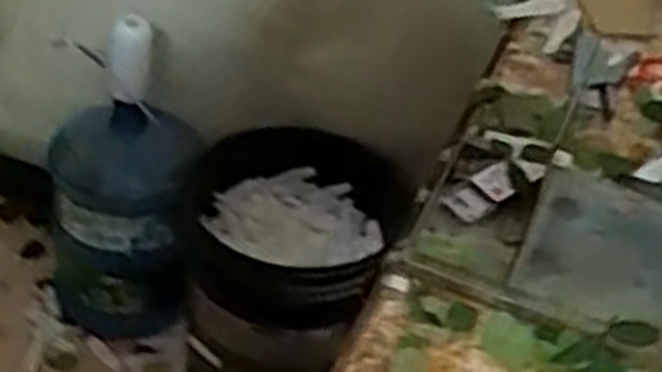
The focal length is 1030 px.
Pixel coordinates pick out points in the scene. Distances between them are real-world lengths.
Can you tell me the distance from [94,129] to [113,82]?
181 mm

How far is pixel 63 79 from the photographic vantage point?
163.6cm

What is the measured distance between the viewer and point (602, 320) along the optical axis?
0.872 metres

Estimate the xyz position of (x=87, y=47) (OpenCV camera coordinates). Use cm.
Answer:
(-36.5, -20.8, 154.1)

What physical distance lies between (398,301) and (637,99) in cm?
48.3

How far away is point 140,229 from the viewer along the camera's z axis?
5.232 ft

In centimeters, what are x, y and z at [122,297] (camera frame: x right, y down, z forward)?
(-34.7, 18.6, 170.2)

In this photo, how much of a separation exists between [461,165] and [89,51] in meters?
0.770

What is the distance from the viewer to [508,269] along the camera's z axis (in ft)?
2.951

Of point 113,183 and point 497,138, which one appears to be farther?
point 113,183

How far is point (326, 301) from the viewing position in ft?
4.771

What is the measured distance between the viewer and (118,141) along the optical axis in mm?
1649

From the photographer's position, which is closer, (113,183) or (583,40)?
(583,40)

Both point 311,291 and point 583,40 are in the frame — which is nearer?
point 583,40

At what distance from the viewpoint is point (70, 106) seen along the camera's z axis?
1.677m

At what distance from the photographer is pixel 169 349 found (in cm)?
167.1

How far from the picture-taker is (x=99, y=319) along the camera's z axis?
176.0 centimetres

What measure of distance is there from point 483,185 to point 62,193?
962mm

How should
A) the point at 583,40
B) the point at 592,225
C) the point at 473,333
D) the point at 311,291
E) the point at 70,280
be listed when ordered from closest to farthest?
the point at 473,333, the point at 592,225, the point at 583,40, the point at 311,291, the point at 70,280

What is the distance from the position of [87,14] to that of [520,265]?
0.917 meters

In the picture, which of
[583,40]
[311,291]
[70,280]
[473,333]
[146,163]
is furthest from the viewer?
[70,280]

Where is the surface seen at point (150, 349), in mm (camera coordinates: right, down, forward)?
(-296, 270, 1679)

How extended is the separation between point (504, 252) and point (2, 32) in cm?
112.7
